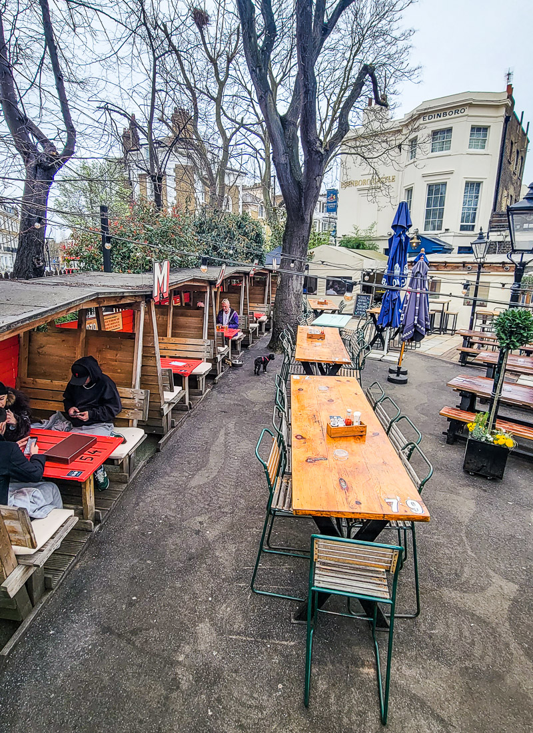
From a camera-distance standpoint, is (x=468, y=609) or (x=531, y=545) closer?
(x=468, y=609)

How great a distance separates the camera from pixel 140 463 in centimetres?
530

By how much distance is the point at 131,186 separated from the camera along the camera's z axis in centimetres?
1130

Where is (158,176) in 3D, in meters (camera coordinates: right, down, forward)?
(-3.38, -5.98, 11.98)

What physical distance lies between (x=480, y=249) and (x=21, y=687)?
14.6 meters

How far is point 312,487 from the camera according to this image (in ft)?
9.39

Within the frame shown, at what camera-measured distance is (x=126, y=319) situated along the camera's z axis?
28.4 ft

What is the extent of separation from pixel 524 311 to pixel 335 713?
4.83 metres

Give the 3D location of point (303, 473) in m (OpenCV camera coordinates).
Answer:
(0.30, 0.85, 3.06)

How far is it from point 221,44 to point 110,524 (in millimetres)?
18543

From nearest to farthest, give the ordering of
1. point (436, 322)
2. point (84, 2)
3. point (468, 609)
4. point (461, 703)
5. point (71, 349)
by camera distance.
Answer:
point (461, 703)
point (468, 609)
point (71, 349)
point (84, 2)
point (436, 322)

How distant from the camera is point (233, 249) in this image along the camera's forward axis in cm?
1534

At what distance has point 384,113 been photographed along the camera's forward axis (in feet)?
47.8

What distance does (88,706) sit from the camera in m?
2.44

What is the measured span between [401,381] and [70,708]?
8.70 meters

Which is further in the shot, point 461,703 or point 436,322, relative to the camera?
point 436,322

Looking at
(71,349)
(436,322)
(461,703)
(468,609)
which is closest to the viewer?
(461,703)

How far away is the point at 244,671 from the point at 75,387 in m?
3.67

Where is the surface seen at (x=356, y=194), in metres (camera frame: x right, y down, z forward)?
(6.45, -12.29, 27.31)

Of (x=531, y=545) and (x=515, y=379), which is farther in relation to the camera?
(x=515, y=379)

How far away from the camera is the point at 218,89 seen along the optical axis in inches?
639

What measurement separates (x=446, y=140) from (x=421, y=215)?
4.08 m

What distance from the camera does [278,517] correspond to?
14.4 ft
